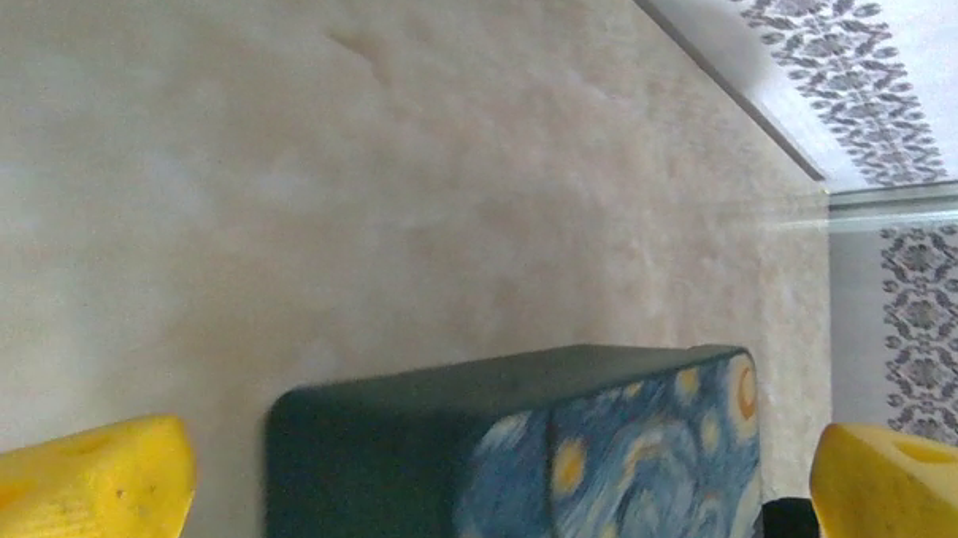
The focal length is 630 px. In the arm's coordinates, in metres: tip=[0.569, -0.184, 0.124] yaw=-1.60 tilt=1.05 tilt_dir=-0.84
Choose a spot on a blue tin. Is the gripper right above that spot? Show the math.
Blue tin: pixel (635, 459)
Going straight down, the gripper lands at: (185, 402)
Error right in the image ~ 0.088 m
Error up in the image ~ -0.015 m
Image right, in the arm's axes = (cos(yaw), sin(yaw)) = (cos(-1.60), sin(-1.60)) = (-0.029, -1.000)
Image up, in the arm's axes = (-sin(yaw), cos(yaw)) = (1.000, -0.029)
Move = error right * image right + error up * image up = 0.088 * (-0.029, -1.000) + (-0.015) * (1.000, -0.029) = (-0.018, -0.088) m
Goal = tip + move = (0.569, -0.184) + (-0.018, -0.088) = (0.551, -0.272) m
Length of the move = sqrt((-0.018)**2 + (-0.088)**2) = 0.090 m
Lined up (within 0.02 m)? 0.090 >= 0.02, so no
